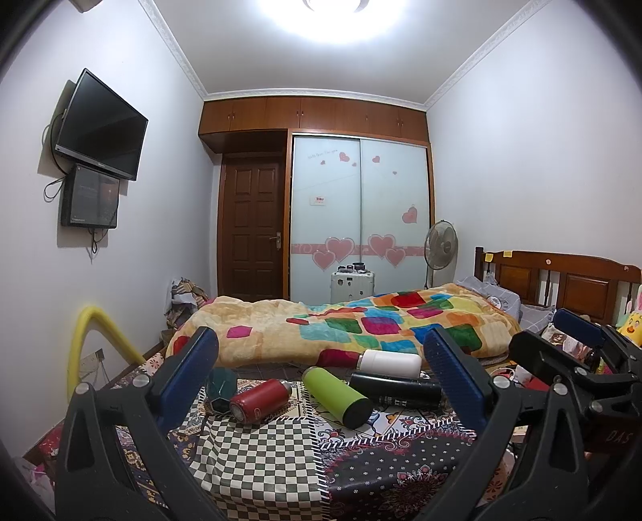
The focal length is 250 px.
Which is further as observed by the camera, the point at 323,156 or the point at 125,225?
the point at 323,156

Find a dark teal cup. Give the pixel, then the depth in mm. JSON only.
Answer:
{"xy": [220, 389], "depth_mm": 390}

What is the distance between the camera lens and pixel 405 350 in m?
0.821

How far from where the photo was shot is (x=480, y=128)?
4.947 ft

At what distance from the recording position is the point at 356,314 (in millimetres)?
1096

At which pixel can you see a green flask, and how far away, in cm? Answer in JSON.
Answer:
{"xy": [337, 396], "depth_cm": 38.9}

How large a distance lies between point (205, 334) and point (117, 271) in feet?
5.165

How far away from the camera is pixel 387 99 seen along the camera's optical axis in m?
2.331

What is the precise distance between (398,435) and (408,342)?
58.5 centimetres

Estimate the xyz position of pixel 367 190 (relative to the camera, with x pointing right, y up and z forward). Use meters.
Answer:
(0.463, 0.692, 2.416)

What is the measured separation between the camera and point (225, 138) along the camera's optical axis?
240.8 centimetres

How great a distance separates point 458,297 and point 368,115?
213.5 cm

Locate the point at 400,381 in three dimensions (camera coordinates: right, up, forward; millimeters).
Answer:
(153, -239, 420)

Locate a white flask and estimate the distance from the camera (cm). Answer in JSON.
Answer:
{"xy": [389, 362], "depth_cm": 48.4}

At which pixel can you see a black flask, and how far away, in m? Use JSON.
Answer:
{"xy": [395, 389], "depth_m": 0.410}

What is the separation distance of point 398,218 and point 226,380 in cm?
234.1

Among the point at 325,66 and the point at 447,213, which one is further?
the point at 447,213

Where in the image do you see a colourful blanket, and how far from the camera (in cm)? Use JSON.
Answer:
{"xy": [361, 324], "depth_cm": 99.9}

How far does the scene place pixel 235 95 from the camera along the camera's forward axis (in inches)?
86.34

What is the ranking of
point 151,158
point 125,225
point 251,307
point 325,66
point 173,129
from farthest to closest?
point 325,66, point 173,129, point 151,158, point 125,225, point 251,307

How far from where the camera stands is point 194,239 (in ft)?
7.910

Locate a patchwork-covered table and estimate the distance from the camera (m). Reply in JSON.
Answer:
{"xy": [261, 461], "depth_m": 0.267}

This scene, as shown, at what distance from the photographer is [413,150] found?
2.423 meters
